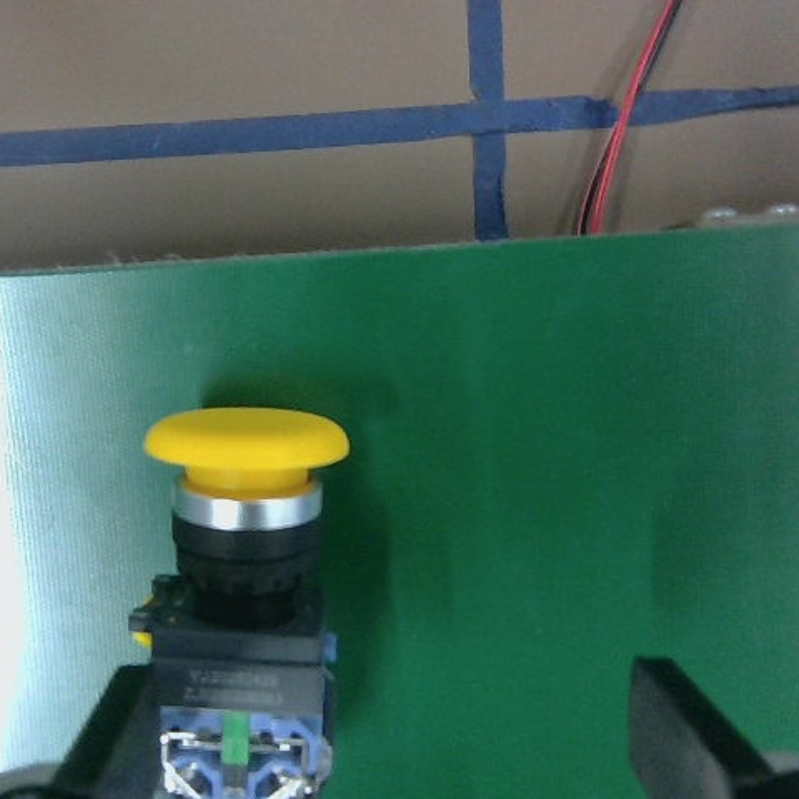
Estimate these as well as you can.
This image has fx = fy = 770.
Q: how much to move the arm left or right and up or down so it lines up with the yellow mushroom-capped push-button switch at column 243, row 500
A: 0.029 metres to the left, 0.040 metres up
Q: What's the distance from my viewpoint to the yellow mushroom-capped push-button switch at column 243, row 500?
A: 0.148 metres
